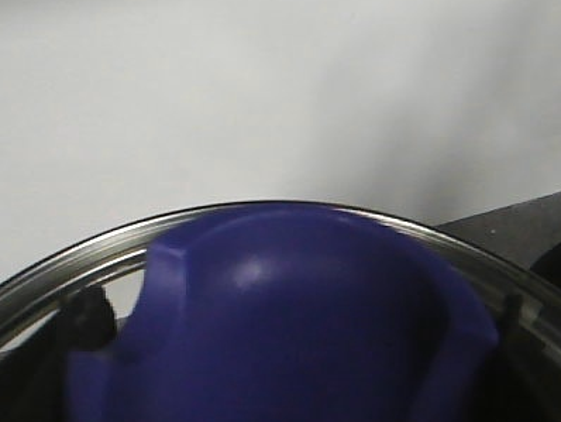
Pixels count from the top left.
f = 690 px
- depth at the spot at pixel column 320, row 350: 11 centimeters
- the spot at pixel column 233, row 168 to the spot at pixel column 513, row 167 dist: 22 centimeters
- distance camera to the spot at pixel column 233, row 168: 46 centimeters
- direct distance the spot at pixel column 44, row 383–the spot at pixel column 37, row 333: 1 centimeter
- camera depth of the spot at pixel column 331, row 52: 43 centimeters
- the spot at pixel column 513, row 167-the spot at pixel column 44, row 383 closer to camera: the spot at pixel column 44, row 383
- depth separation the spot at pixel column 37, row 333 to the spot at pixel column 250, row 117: 35 centimeters
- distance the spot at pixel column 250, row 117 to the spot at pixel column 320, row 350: 34 centimeters
